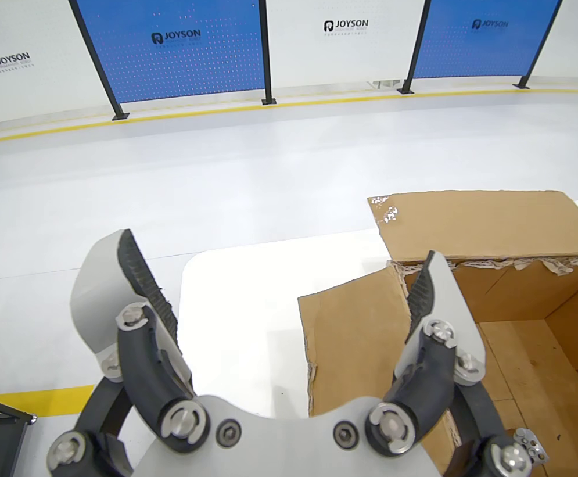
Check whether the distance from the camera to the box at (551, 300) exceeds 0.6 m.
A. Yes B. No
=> B
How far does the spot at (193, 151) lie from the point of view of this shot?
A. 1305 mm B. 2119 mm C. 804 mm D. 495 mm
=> B
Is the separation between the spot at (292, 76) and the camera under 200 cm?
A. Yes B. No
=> B
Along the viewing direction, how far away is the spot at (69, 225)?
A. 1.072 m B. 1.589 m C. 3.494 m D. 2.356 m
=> B
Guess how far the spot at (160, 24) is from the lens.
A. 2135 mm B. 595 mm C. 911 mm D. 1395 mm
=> A
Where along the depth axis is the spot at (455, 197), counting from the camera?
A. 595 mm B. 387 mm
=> B
